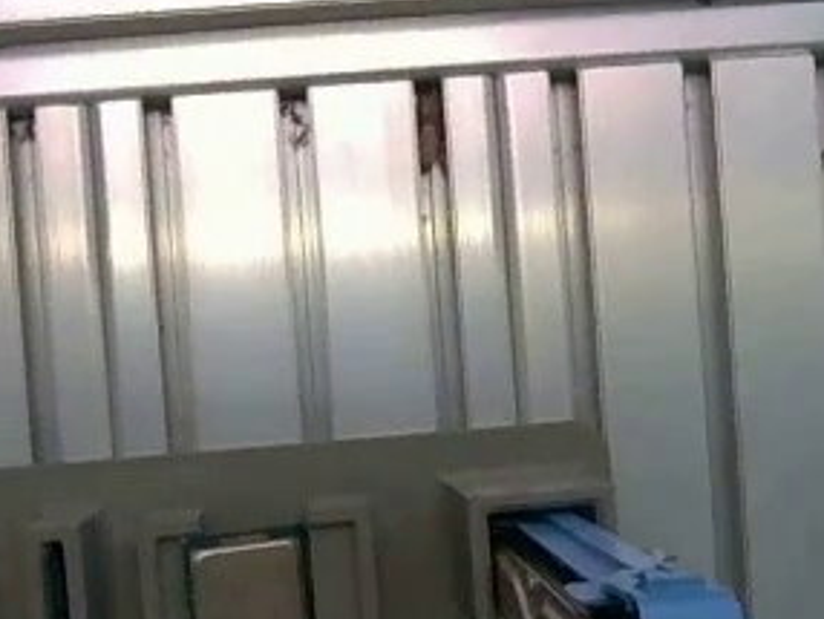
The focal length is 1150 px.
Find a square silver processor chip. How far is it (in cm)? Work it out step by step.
Location: (249, 603)
Endpoints: (191, 605), (306, 592)
Size in pixels = √((306 - 191)² + (605 - 592)²) = 116 px
Actual size ≈ 3.2 cm
Depth = focal length × actual size / size in pixels = 1150 × 3.2 / 116 = 31.7 cm
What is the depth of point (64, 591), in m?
0.309
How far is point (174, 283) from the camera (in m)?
0.342
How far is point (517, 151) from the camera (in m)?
0.337
